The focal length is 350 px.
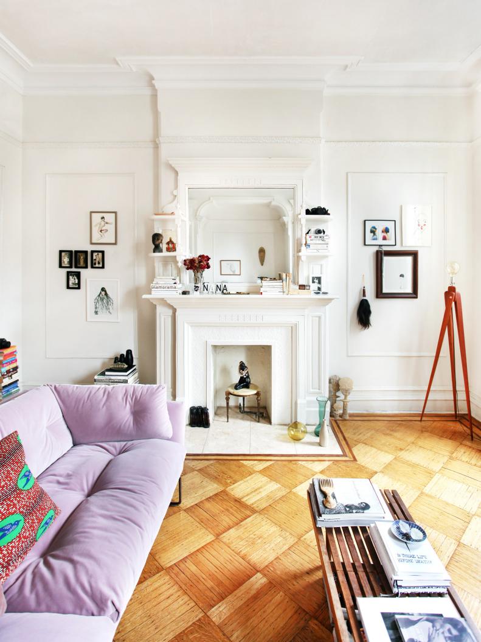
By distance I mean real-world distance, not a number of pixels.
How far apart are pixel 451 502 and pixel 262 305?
197 centimetres

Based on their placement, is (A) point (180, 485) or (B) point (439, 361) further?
(B) point (439, 361)

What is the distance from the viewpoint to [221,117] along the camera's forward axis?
10.8 ft

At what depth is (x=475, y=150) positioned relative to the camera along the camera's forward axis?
3.40 m

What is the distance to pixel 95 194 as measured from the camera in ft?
11.2

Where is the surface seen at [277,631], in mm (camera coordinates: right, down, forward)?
(142, 1189, 1344)

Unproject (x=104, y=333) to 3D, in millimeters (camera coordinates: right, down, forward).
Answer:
(-1361, 128, 3500)

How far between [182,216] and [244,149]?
0.86 m

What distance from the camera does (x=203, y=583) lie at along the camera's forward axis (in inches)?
61.4

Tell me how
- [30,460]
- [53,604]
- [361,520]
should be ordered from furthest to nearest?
[30,460] → [361,520] → [53,604]

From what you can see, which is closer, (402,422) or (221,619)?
(221,619)

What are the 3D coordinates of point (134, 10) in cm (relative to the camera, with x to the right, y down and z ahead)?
(-76, -224, 253)

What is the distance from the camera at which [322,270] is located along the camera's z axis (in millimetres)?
3395

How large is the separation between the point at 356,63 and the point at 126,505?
3.76m

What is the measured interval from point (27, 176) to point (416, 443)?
4334 mm

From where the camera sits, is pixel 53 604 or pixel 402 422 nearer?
pixel 53 604

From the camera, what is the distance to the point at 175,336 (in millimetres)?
3357

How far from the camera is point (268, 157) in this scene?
3305mm

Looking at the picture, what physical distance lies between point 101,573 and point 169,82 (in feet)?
12.1

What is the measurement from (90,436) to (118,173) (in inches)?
100

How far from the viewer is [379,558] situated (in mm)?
1185

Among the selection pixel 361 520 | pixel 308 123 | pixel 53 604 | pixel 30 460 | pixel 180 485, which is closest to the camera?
pixel 53 604

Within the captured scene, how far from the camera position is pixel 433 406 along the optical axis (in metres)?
3.58
